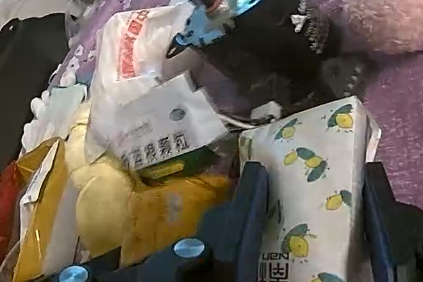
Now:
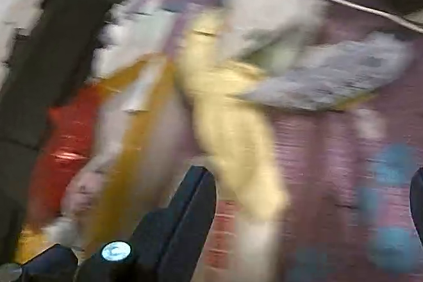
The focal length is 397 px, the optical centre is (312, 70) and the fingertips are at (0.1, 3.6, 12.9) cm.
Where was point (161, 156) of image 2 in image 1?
[61, 247]
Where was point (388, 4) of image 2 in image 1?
[240, 96]
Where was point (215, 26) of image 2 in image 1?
[89, 118]
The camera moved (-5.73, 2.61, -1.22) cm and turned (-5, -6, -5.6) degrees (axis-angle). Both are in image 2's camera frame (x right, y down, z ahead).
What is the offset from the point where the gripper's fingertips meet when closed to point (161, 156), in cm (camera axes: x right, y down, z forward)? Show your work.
Same point in image 1: (61, 247)
Lens distortion: too large to triangulate
Estimated depth ≈ 27.5 cm
Right of the camera ≈ -11.2 cm
Down from the camera ≈ 6.4 cm
Offset = (right, down, depth) − fingertips = (-11.2, 6.4, 27.5) − (0.1, 3.6, 12.9) = (-11.3, 2.8, 14.6) cm
Would closing now pinch that exact spot? no
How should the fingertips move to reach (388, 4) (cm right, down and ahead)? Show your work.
Same point in image 1: (240, 96)
Lens distortion: small
With the camera's turn undone = (240, 96) rotated by (5, 6, 5.6) degrees = (282, 56)
Disparity in x = 282 − 388 = -106 px
Pixels from centre = 282 − 312 = -30 px
Depth = (focal length × move right − pixels from centre × move ahead) / disparity = (397 × (-5.73) − (-30) × (-1.22)) / (-106) = (-2274.81 − 36.6) / (-106) = -2311.41 / (-106) = 21.8 cm
Right of the camera = (x − centre x) × depth / focal length = (388 − 312) × 21.8 / 397 = 4.2 cm
Down from the camera = (y − centre y) × depth / focal length = (4 − 70) × 21.8 / 397 = -3.6 cm
Offset = (right, down, depth) − fingertips = (4.2, -3.6, 21.8) − (0.1, 3.6, 12.9) = (4.1, -7.2, 8.9) cm
Would closing now pinch that exact spot? no
